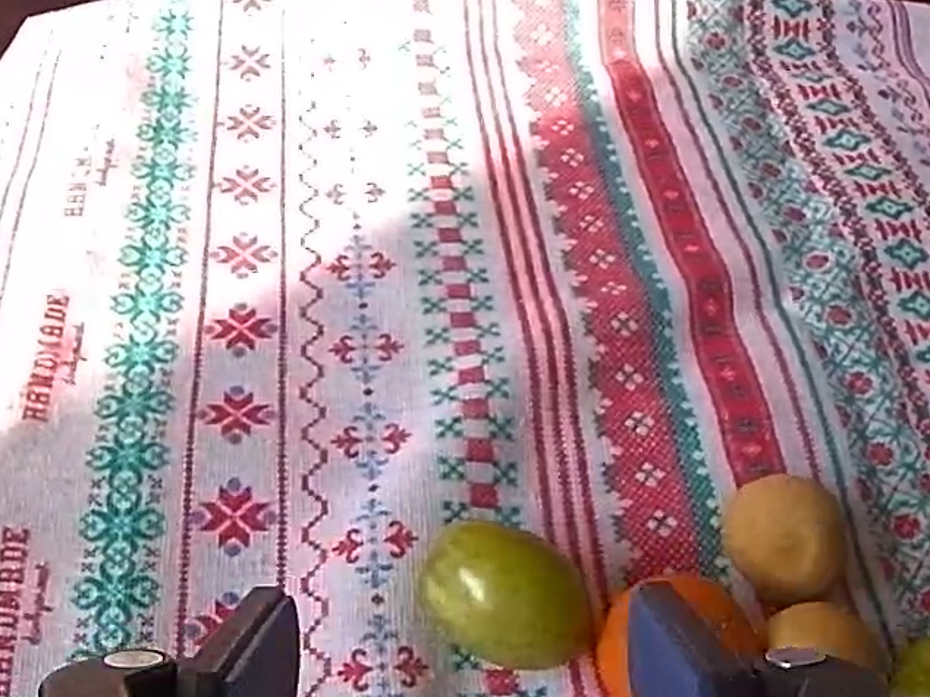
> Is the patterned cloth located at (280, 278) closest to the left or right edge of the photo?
left
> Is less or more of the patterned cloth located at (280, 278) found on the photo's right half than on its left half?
less
